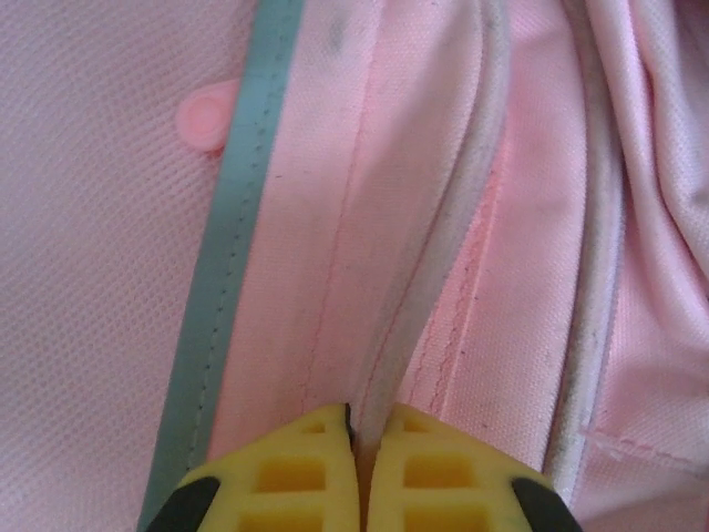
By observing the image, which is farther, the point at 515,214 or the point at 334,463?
the point at 515,214

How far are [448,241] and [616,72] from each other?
0.173 ft

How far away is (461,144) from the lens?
0.090 m

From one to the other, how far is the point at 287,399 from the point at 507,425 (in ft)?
0.162

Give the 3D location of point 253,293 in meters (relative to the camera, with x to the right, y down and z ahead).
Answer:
(-0.021, 0.005, 0.095)

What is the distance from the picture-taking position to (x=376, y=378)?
0.276 feet

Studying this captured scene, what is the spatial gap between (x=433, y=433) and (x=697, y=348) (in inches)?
2.64

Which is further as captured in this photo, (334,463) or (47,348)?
(47,348)

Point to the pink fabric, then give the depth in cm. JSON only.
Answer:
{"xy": [111, 277], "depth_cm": 9.2}

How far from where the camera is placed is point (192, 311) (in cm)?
9.4

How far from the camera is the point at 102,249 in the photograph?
9.2 cm

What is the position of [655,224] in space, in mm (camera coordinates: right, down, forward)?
(67, -10, 95)

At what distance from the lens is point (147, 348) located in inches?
3.70

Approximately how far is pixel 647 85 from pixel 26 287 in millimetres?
137

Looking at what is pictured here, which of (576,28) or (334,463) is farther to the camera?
(576,28)

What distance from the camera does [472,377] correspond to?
10.0 centimetres

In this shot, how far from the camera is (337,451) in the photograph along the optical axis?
0.232 ft

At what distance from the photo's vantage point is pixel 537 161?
101 millimetres
